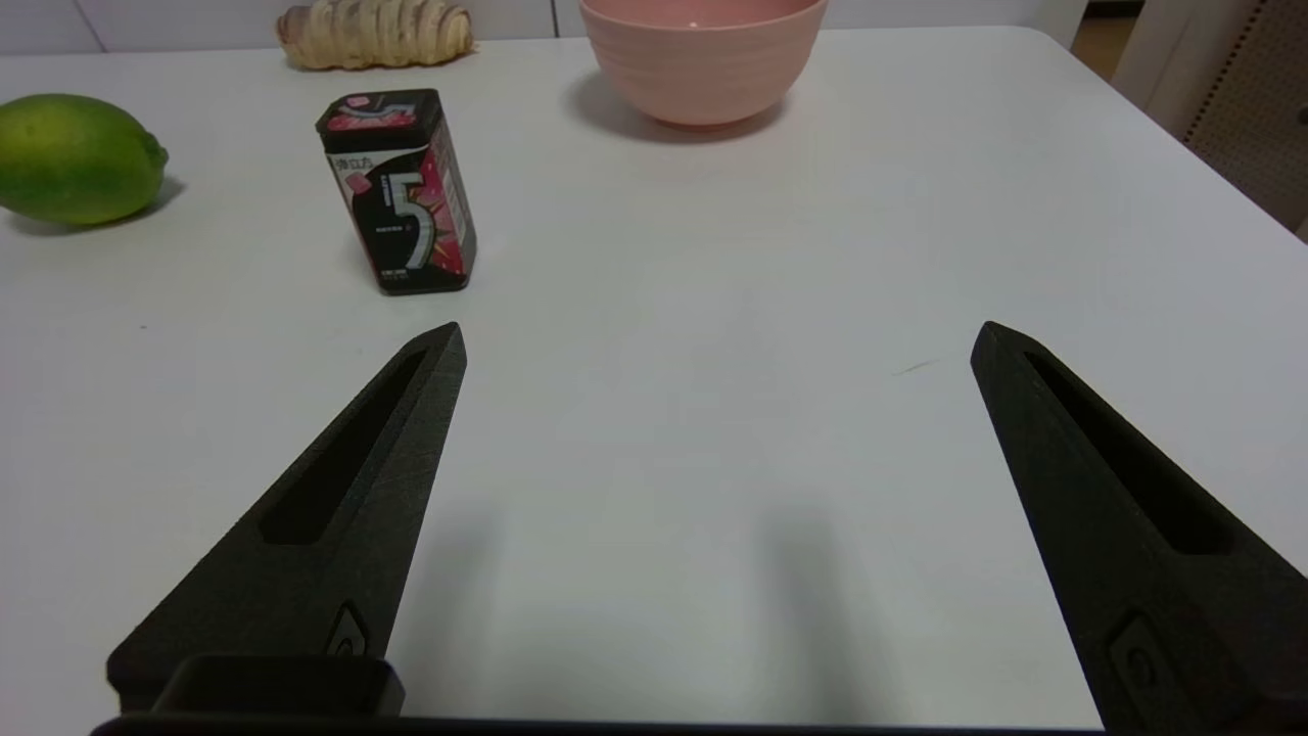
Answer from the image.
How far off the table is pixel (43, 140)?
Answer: About 5.3 cm.
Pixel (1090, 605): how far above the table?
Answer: About 10.4 cm.
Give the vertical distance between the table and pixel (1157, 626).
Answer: About 11.4 cm.
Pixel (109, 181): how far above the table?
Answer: About 2.9 cm.
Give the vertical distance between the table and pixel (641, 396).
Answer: About 0.0 cm.
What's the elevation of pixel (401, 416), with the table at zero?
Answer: About 11.5 cm.
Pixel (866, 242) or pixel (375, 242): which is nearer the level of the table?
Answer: Pixel (866, 242).
